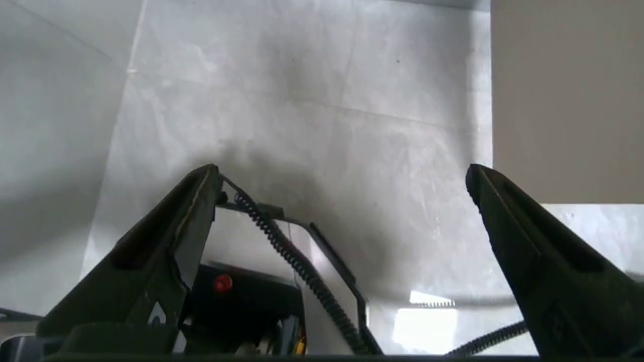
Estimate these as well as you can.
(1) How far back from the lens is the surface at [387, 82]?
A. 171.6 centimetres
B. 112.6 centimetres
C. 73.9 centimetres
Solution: C
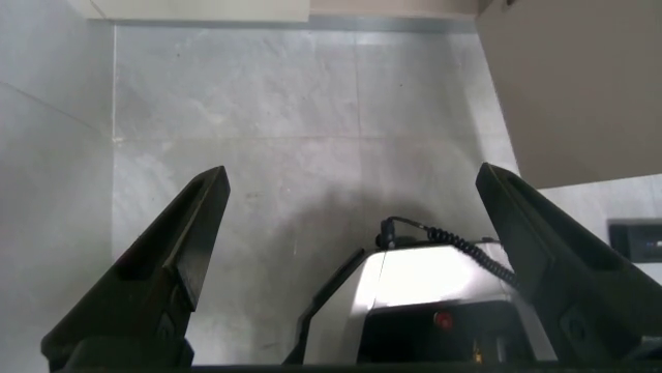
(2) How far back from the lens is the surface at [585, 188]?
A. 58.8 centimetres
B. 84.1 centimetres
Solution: B
